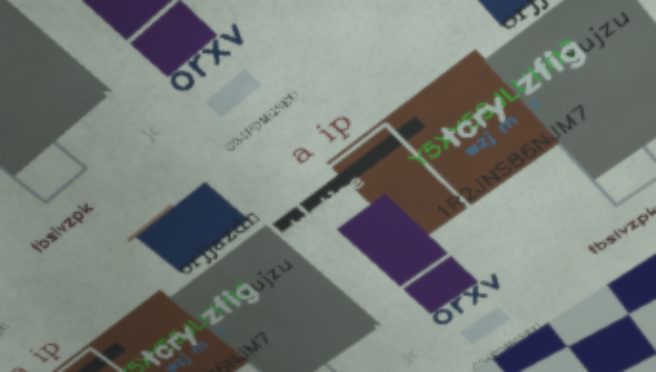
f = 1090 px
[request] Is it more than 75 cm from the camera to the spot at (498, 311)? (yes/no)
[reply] no
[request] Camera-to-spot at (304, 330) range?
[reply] approx. 45.6 cm
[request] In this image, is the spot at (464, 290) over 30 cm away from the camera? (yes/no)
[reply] yes
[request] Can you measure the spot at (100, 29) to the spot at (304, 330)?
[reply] approx. 16.0 cm
